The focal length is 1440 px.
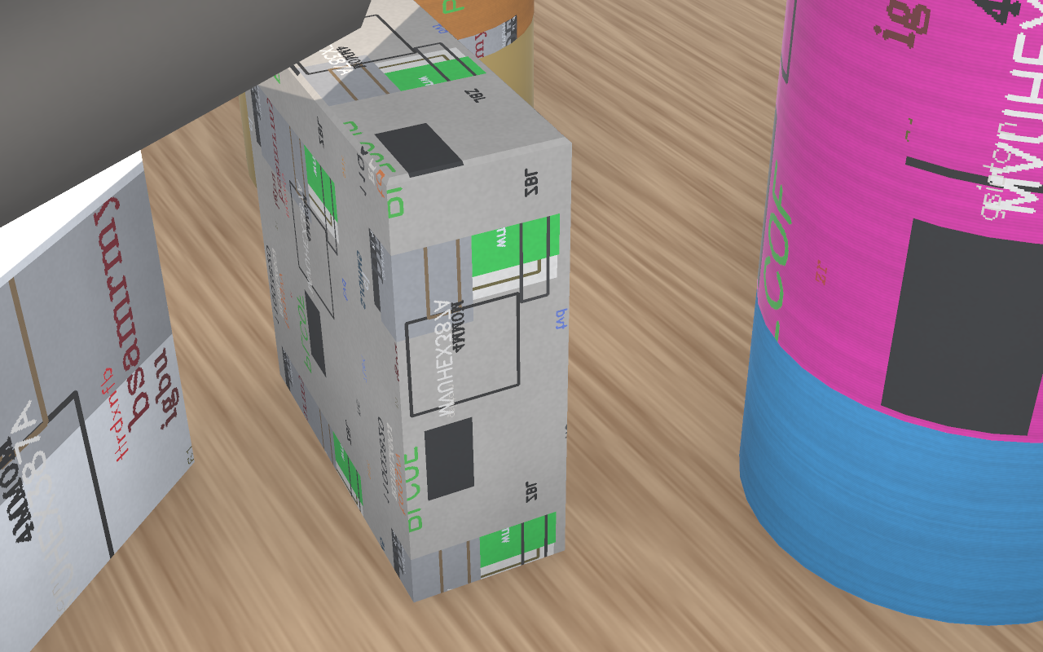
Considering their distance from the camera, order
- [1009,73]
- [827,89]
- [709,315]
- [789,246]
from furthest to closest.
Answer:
[709,315]
[789,246]
[827,89]
[1009,73]

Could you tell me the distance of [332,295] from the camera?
245 millimetres

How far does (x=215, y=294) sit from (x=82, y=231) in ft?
0.327

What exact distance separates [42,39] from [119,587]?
158 mm

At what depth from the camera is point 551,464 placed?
0.246 metres

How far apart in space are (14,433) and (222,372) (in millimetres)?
83

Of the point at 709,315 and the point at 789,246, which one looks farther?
the point at 709,315

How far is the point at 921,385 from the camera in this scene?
8.73 inches

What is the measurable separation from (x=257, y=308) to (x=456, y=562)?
0.101 metres

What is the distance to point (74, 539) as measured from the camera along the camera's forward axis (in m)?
0.246

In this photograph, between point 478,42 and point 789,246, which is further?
point 478,42

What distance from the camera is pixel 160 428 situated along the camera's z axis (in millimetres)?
265

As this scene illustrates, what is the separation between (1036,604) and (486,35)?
17.6 centimetres

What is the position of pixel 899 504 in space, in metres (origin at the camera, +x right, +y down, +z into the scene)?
(0.062, 0.029, 0.236)

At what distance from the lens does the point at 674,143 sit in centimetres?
39.0

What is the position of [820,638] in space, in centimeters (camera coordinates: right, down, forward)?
(5.0, 5.2, 24.3)

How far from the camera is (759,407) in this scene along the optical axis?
25.8 cm

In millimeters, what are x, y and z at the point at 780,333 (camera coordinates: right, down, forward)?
(43, 1, 243)

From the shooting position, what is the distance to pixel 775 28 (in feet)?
1.486

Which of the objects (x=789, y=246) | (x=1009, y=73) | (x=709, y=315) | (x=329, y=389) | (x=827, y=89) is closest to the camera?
(x=1009, y=73)

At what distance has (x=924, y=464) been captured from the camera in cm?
22.9

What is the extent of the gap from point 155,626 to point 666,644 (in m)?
0.087
